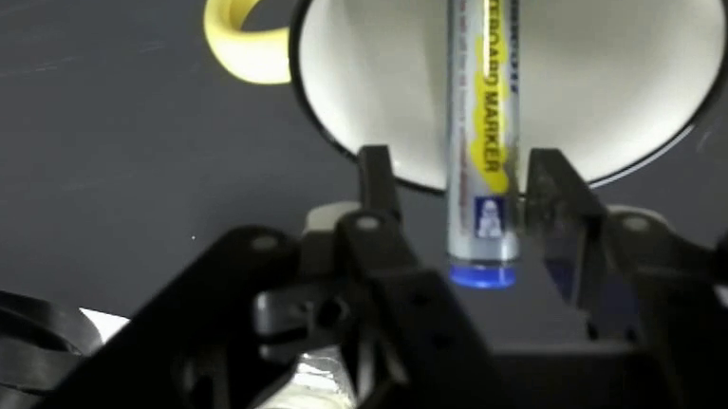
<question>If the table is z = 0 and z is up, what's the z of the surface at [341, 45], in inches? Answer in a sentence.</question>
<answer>The surface at [341, 45] is 3.0 in above the table.</answer>
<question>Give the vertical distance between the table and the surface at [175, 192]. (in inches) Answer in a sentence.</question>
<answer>The surface at [175, 192] is 0.0 in above the table.</answer>
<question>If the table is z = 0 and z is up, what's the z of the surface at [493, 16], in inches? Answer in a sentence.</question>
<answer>Measured up from the table, the surface at [493, 16] is at 2.9 in.</answer>
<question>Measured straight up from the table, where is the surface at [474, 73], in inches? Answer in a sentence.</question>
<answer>Measured up from the table, the surface at [474, 73] is at 3.3 in.</answer>
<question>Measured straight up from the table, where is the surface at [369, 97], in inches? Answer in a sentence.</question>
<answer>The surface at [369, 97] is 3.1 in above the table.</answer>
